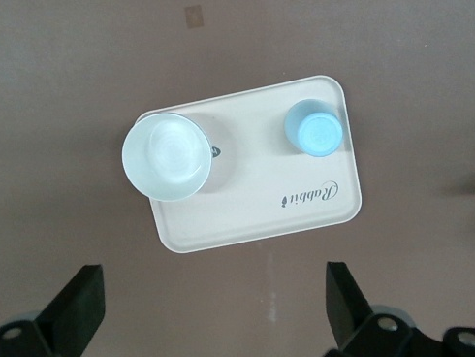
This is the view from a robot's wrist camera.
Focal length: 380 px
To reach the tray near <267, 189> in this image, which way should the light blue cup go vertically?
Down
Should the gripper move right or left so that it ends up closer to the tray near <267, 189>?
Right
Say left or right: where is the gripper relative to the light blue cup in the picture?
Left
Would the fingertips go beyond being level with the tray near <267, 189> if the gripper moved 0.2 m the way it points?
No
